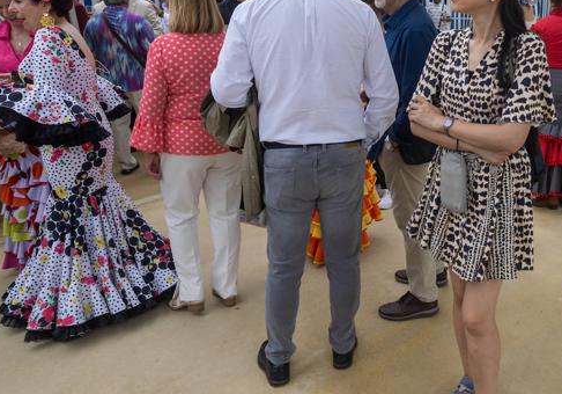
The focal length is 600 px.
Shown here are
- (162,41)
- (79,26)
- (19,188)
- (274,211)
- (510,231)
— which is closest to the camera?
(510,231)

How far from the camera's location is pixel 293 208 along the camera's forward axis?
7.53 feet

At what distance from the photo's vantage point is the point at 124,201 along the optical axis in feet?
10.9

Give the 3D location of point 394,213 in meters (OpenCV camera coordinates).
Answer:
(0.59, 0.09, 3.09)

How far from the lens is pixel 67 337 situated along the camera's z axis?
2901 mm

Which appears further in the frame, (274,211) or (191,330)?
(191,330)

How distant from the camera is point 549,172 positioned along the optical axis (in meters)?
4.61

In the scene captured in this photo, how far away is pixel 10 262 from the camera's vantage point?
361 centimetres

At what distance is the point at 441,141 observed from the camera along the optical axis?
1.99 m

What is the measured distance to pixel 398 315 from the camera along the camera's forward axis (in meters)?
3.05

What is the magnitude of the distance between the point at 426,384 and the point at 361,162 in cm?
100

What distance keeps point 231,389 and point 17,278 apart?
4.48ft

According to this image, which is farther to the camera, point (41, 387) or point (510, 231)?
point (41, 387)

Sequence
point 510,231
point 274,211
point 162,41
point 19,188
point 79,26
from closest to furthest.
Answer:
point 510,231 < point 274,211 < point 162,41 < point 19,188 < point 79,26

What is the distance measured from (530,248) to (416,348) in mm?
1001

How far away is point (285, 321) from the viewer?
249cm

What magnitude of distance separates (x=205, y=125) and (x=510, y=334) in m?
1.77

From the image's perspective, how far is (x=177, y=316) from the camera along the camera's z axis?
124 inches

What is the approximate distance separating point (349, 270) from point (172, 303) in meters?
1.15

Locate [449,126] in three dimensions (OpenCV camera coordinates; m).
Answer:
(0.55, -0.23, 1.94)

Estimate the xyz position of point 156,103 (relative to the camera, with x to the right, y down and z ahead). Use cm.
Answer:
(-58, -43, 280)

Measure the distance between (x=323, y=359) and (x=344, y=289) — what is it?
0.42m

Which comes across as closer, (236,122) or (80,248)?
(236,122)
